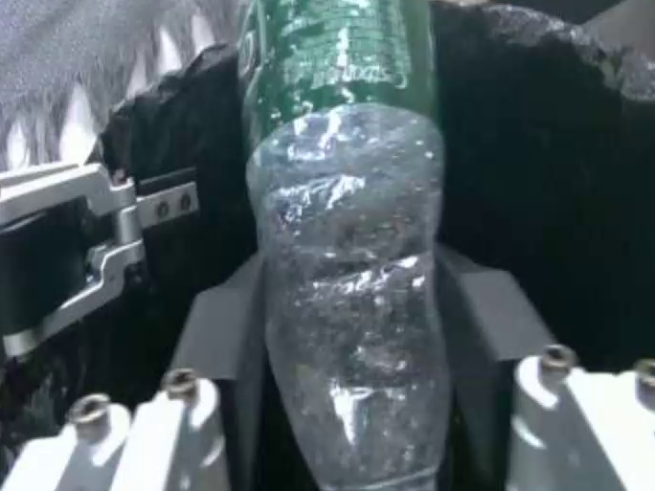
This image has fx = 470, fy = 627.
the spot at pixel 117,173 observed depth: 8 inches
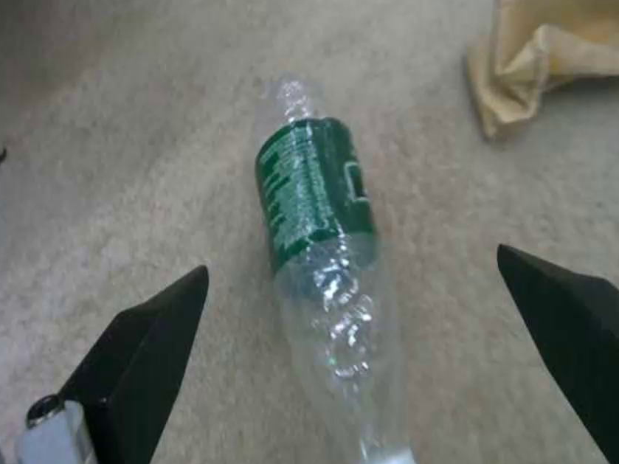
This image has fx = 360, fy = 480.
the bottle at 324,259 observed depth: 6 inches
